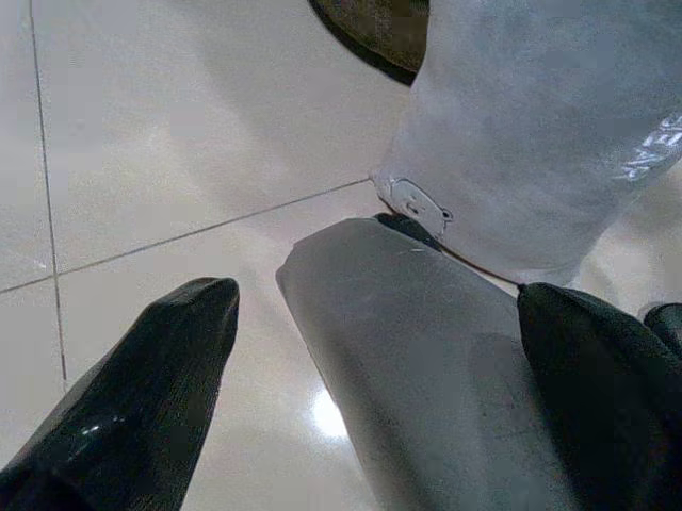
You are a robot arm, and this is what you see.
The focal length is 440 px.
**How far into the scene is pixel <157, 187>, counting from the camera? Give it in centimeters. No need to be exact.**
55 cm

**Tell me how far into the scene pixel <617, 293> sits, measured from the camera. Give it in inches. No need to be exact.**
19 in

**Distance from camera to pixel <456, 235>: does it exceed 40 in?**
nope

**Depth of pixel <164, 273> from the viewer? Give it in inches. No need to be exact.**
20 in

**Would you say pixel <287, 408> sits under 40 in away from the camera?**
yep

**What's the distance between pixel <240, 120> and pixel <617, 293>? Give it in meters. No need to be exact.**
0.51 m

